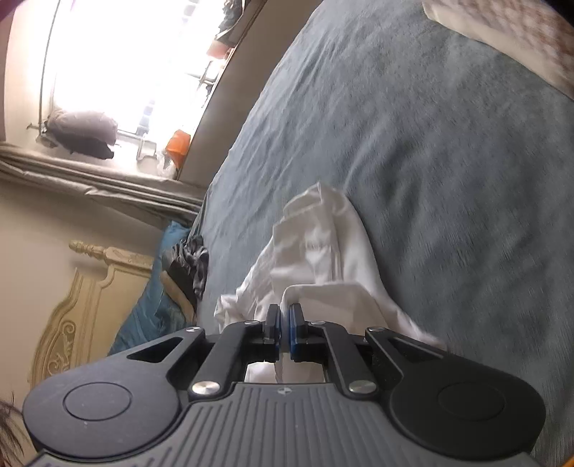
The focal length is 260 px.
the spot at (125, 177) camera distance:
162 cm
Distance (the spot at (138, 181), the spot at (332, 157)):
177 cm
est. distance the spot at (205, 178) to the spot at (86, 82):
155 cm
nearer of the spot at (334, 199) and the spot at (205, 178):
the spot at (334, 199)
